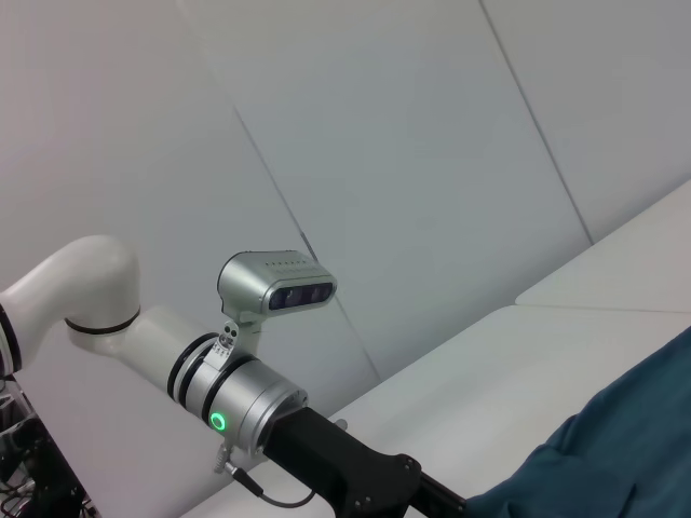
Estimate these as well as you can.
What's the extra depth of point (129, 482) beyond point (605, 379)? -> 275 millimeters
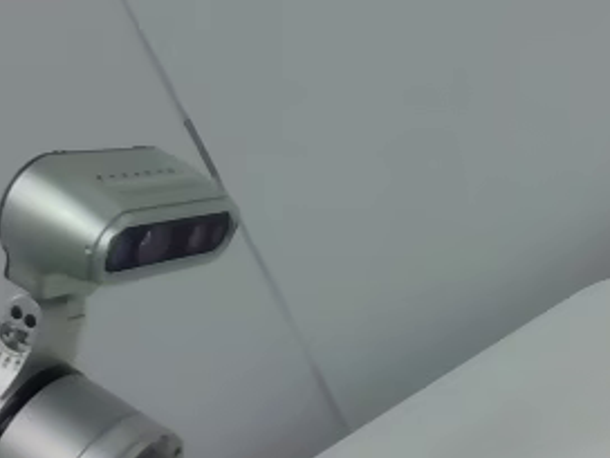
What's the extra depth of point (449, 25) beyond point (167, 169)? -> 401 millimeters
